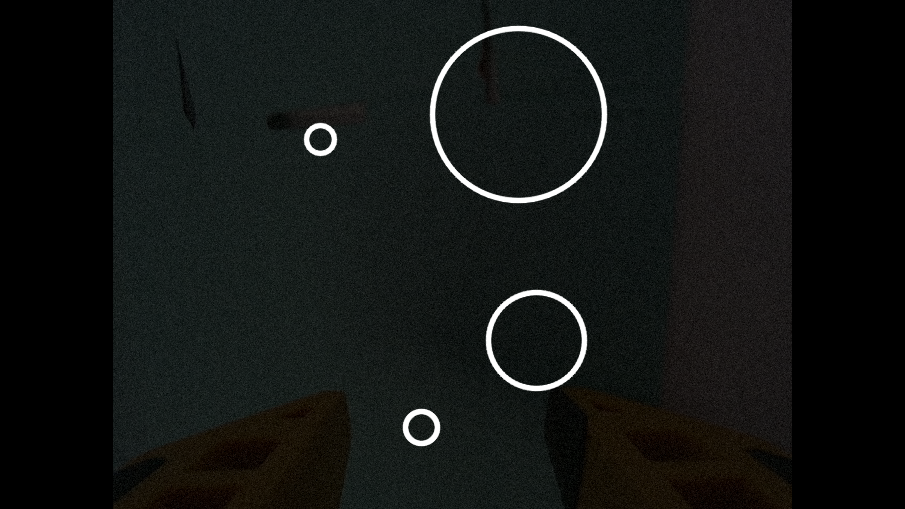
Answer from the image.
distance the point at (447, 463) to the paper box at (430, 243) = 2.5 inches
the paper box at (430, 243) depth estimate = 3.9 inches
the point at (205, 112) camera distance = 5.2 inches
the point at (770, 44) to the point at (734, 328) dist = 1.8 inches
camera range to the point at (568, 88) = 3.1 inches
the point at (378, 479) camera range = 5.0 inches
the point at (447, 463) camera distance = 4.5 inches
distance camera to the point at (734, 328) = 2.8 inches
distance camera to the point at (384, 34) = 3.7 inches
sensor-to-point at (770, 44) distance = 2.5 inches
